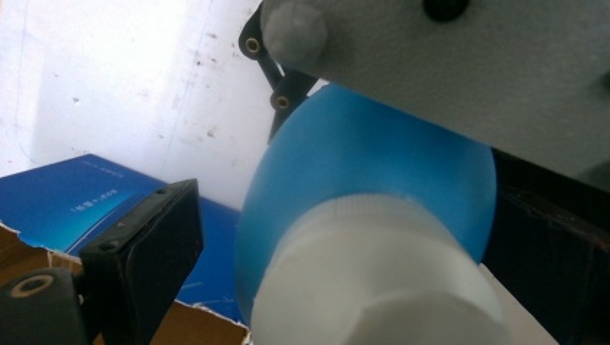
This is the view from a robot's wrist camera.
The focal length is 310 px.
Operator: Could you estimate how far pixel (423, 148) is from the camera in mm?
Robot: Maybe 70 mm.
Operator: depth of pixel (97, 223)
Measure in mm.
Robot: Pixel (97, 223) sits about 258 mm away.
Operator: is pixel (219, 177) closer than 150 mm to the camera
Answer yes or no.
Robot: No.
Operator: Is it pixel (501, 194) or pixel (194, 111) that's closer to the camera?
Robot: It's pixel (501, 194).
